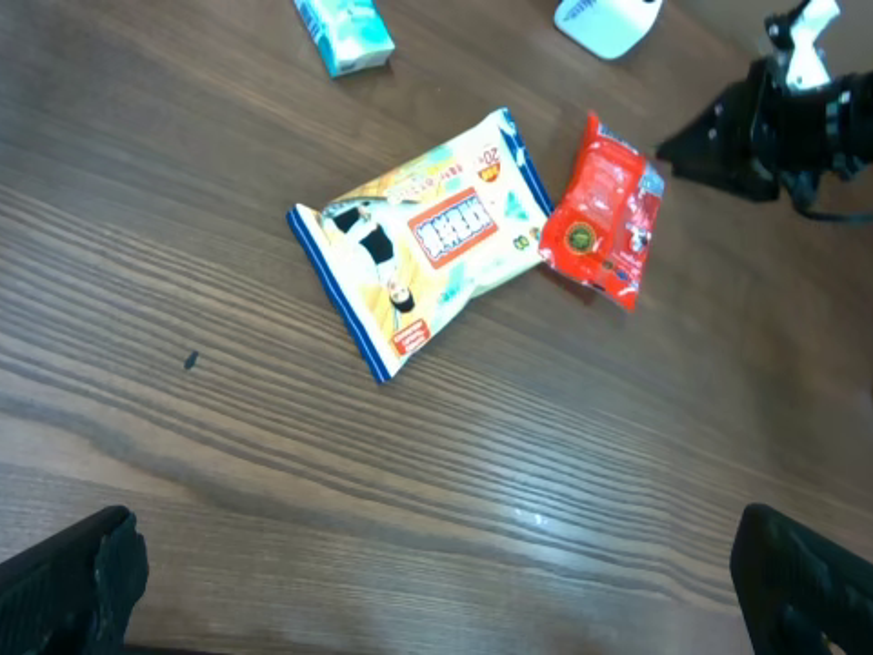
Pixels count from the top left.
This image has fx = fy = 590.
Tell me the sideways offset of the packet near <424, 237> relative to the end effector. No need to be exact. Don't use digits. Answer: left one centimetre
